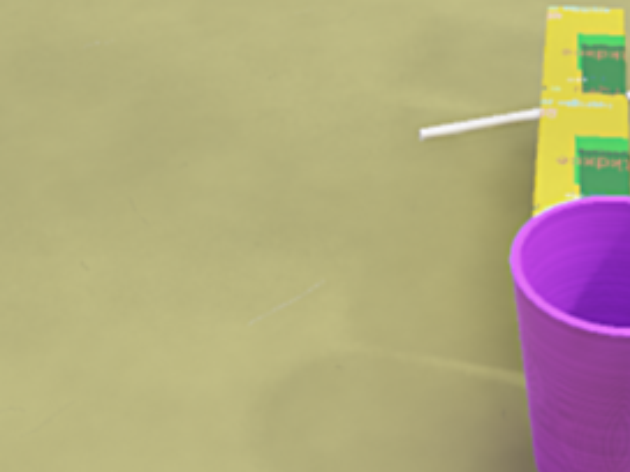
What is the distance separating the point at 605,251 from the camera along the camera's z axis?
476mm

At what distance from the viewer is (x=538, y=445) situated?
1.575 ft

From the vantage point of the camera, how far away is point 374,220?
2.061ft

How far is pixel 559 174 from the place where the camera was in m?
0.510

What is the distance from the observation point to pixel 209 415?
1.748 ft

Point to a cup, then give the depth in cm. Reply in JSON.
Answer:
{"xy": [605, 375], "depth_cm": 42.4}
